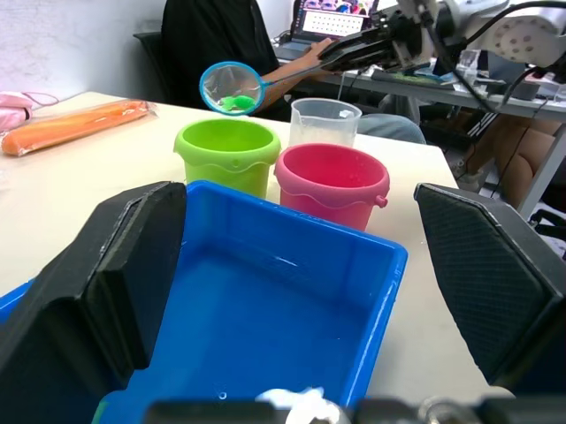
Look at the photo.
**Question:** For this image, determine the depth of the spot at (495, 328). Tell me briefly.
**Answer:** It's roughly 6.6 cm from the lens.

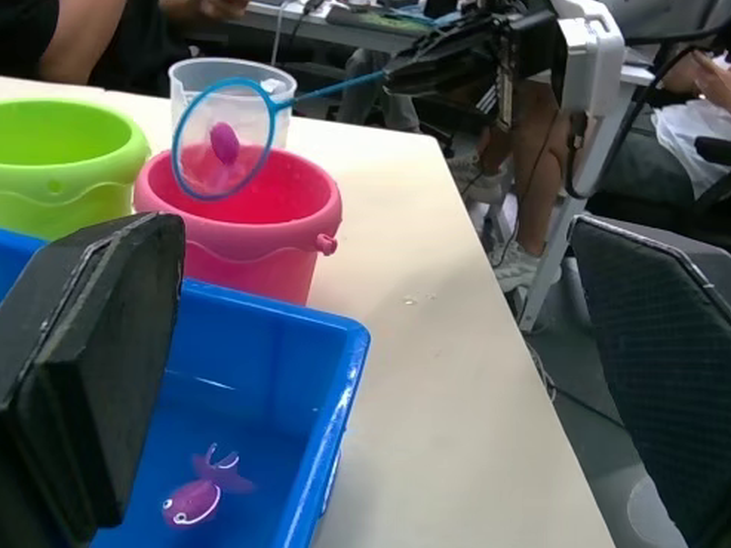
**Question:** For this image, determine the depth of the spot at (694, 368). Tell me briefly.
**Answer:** It's roughly 7.0 cm from the lens.

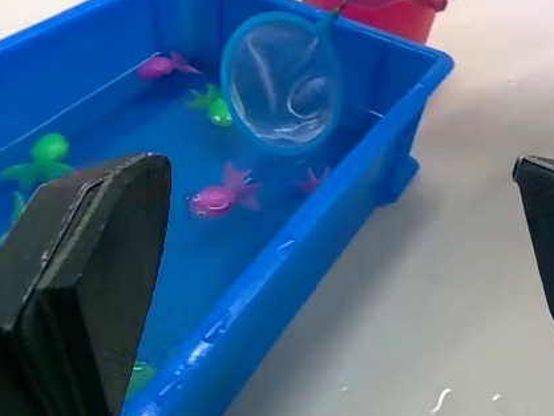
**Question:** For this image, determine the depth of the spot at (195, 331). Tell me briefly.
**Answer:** It's roughly 15.3 cm from the lens.

